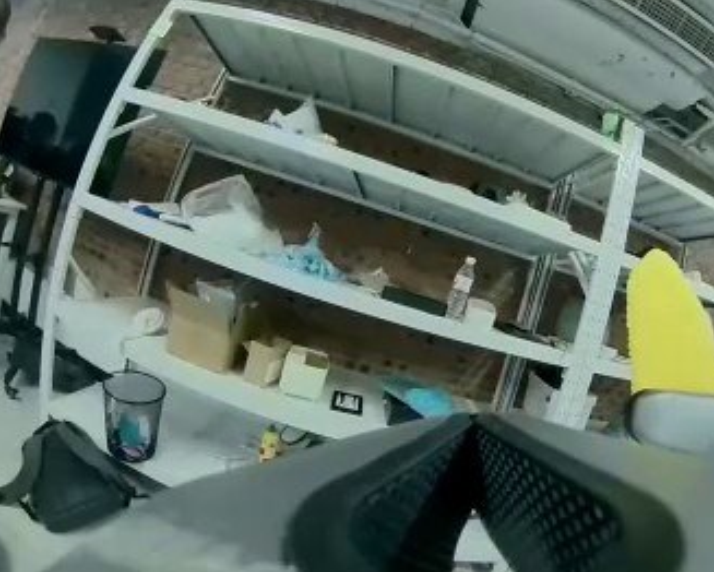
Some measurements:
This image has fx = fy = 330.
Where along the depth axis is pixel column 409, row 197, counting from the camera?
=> ~1.241 m.
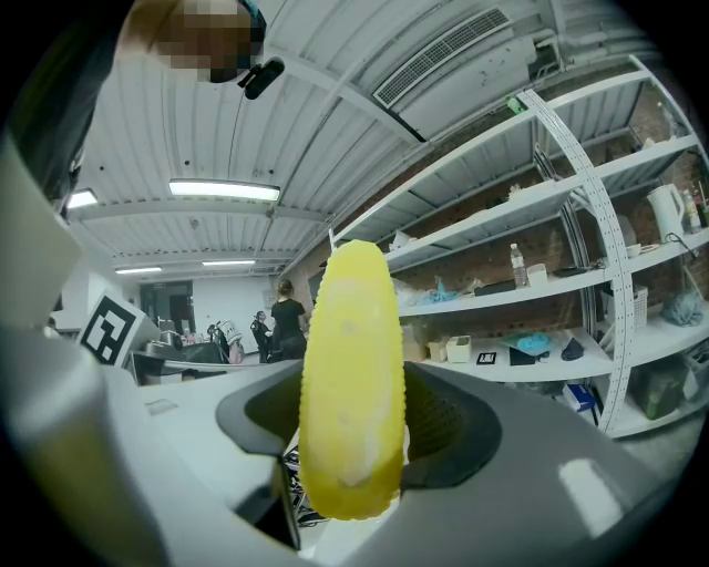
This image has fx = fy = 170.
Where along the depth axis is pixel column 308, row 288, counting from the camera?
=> ~3.829 m.
